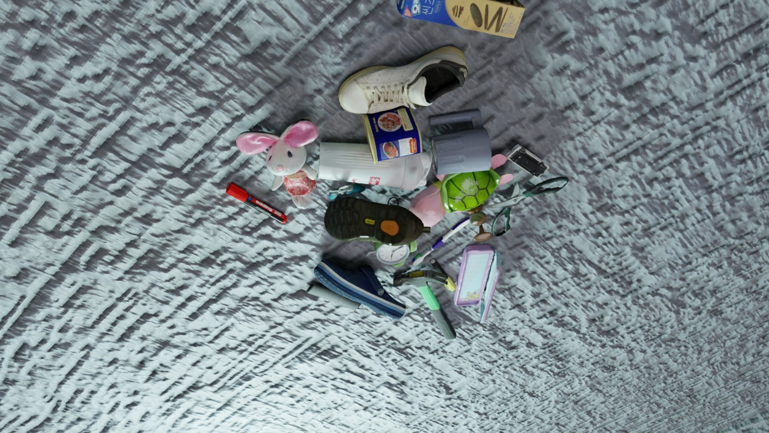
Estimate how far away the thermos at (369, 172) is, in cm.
110.2
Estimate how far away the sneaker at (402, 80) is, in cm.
98.8
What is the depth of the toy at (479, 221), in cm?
123.9
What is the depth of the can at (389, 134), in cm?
104.0
